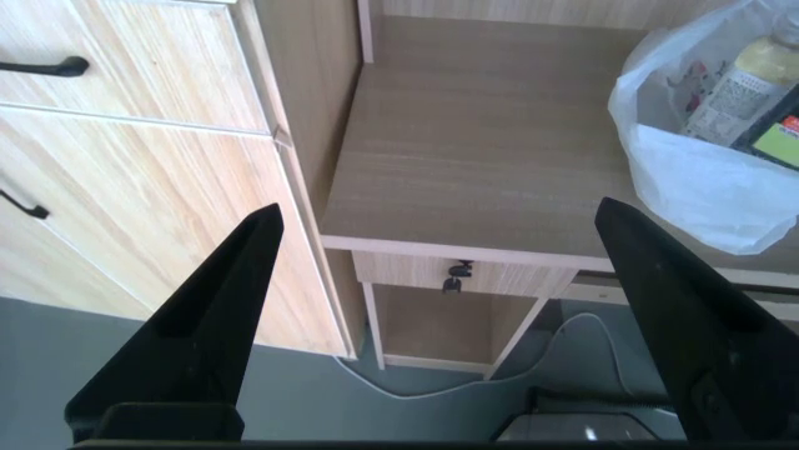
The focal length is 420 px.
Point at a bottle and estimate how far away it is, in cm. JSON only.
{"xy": [762, 76], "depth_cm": 44.8}
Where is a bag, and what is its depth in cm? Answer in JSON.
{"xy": [722, 193], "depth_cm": 42.2}
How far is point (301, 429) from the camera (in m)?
1.02
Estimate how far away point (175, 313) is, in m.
0.09
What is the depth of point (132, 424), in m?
0.06
